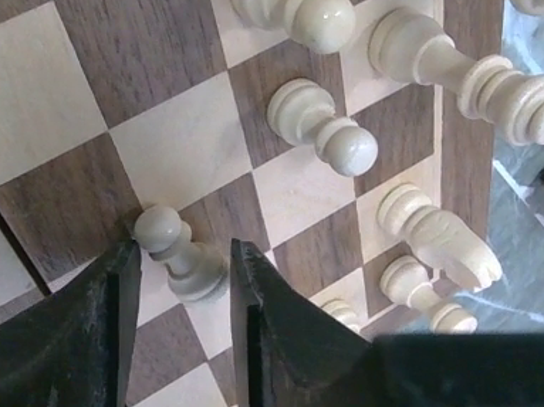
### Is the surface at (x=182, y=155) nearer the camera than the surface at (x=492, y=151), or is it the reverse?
The surface at (x=182, y=155)

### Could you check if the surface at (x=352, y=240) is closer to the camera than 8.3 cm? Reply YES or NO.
NO

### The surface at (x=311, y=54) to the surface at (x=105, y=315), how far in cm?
7.8 cm

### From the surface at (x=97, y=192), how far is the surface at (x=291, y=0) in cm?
6.0 cm

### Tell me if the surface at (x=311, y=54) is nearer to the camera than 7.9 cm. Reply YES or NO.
NO

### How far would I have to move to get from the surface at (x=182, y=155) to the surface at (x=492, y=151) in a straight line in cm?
11.7 cm

